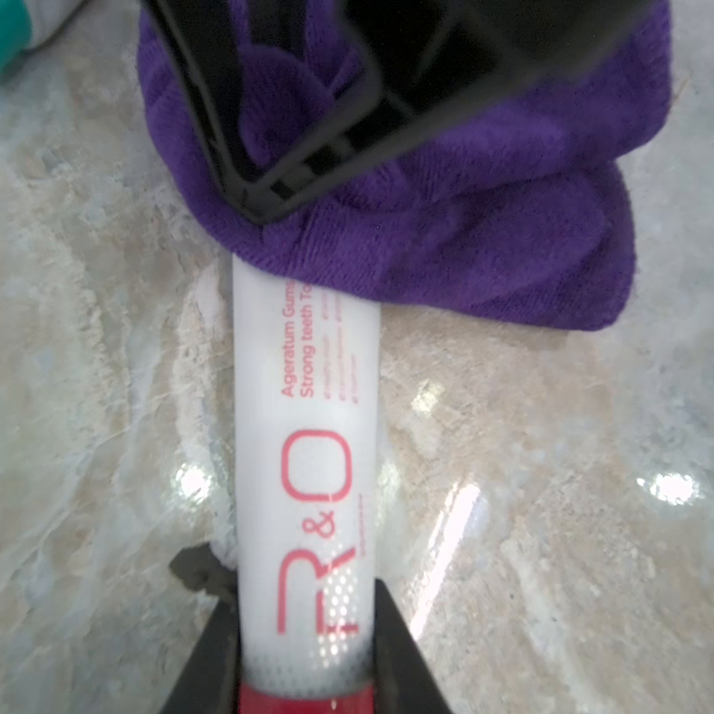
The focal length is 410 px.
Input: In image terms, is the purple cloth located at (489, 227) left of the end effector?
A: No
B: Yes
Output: A
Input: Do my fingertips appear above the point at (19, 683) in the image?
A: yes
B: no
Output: A
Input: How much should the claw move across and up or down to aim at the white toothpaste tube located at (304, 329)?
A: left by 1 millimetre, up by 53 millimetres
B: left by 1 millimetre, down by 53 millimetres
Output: A
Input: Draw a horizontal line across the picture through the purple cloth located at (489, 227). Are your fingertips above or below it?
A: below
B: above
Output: A
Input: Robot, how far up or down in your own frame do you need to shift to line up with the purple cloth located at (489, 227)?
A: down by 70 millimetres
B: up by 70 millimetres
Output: B
